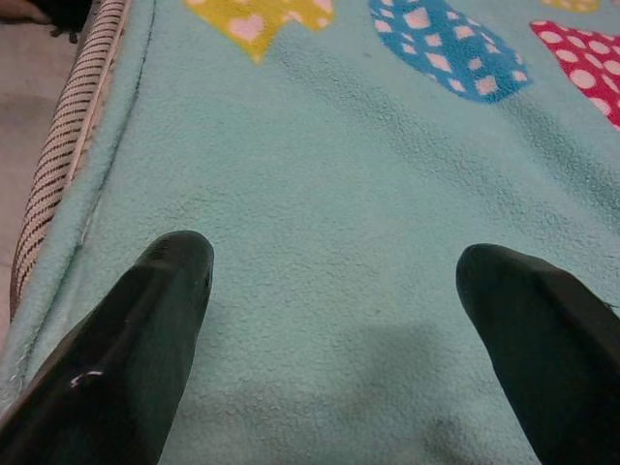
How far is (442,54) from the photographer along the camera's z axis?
24.8cm

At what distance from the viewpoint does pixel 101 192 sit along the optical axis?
0.131m

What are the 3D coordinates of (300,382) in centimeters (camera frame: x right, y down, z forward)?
(-0.3, 4.5, 11.7)

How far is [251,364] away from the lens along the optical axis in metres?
0.116

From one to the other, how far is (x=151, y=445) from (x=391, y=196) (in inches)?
5.00

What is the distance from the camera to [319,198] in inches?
6.09

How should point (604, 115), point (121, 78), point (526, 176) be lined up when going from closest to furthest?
1. point (121, 78)
2. point (526, 176)
3. point (604, 115)

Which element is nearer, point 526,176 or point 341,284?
point 341,284

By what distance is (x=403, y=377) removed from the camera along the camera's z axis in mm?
125

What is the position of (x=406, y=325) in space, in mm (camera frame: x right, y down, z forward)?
(32, 32, 134)

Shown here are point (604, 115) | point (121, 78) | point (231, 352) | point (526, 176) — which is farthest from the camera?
point (604, 115)

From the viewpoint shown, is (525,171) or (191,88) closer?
(191,88)

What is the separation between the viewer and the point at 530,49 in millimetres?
287

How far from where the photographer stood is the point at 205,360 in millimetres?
114

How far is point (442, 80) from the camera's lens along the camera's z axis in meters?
0.230

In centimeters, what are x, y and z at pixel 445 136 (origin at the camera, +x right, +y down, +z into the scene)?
(6.7, -4.8, 19.8)

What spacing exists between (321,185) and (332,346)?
0.065 m

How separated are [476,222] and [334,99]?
88 millimetres

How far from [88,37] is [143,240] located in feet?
0.388

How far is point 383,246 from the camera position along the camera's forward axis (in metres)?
0.150

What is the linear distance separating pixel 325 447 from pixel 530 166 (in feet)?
0.560

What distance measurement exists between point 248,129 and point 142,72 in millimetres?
52
